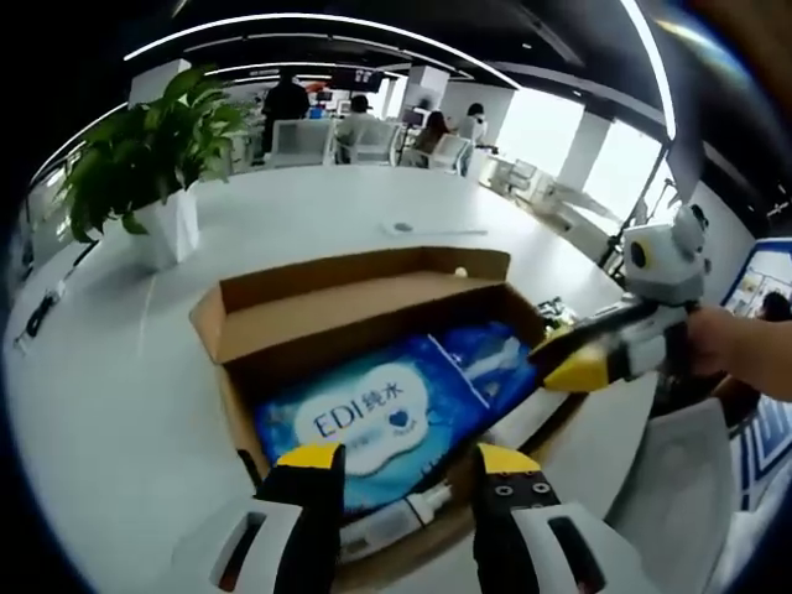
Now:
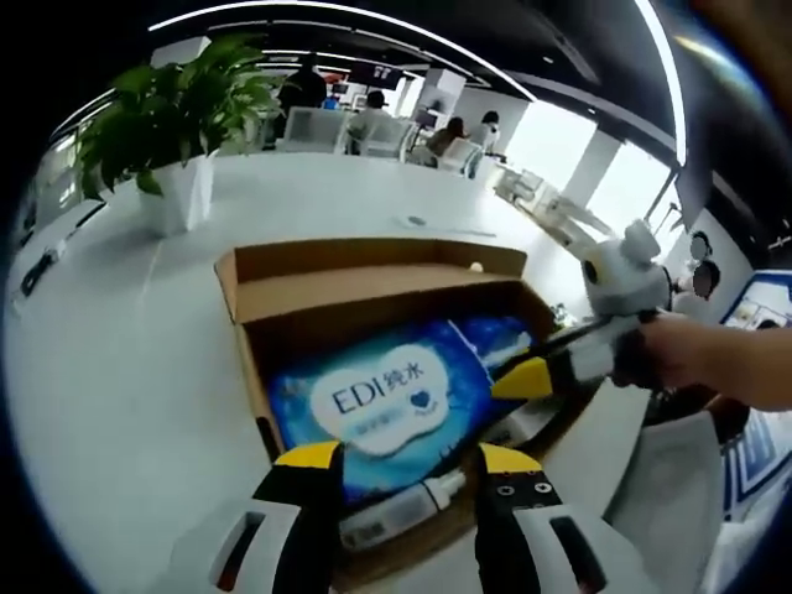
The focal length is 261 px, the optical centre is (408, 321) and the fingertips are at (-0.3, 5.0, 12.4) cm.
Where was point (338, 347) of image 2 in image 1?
[319, 371]
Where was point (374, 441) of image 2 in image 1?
[355, 461]
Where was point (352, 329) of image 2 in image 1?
[331, 353]
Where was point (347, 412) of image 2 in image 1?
[328, 435]
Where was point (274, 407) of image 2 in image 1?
[260, 435]
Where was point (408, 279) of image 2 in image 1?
[390, 294]
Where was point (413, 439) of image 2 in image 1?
[393, 458]
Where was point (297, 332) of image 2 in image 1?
[278, 362]
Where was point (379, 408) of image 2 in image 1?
[358, 429]
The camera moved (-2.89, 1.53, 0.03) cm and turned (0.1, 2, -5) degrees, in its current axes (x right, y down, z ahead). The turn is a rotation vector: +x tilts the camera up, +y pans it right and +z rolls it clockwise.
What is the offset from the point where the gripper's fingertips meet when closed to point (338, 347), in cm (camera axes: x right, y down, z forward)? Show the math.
Same point in image 1: (319, 371)
Lens distortion: too large to triangulate
Depth ~ 19.6 cm
Right of the camera ~ -5.4 cm
Down from the camera ~ 2.0 cm
Offset = (right, down, depth) - fingertips = (-5.4, 2.0, 19.6) - (-0.3, 5.0, 12.4) = (-5.1, -3.0, 7.2) cm
Between the fingers? no
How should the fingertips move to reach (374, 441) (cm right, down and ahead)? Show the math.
Same point in image 1: (355, 461)
Lens distortion: too large to triangulate
Depth ~ 16.1 cm
Right of the camera ~ -2.3 cm
Down from the camera ~ 8.0 cm
Offset = (right, down, depth) - fingertips = (-2.3, 8.0, 16.1) - (-0.3, 5.0, 12.4) = (-2.0, 3.0, 3.7) cm
Between the fingers? no
